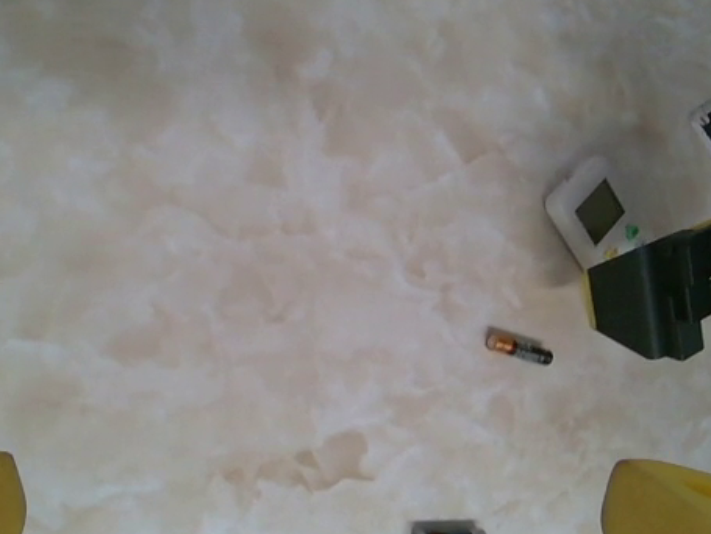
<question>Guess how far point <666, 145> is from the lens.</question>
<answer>456 millimetres</answer>
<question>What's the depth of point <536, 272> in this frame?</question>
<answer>384 millimetres</answer>
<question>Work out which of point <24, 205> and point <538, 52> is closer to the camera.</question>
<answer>point <24, 205></answer>
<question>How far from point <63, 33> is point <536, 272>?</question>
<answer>290 millimetres</answer>
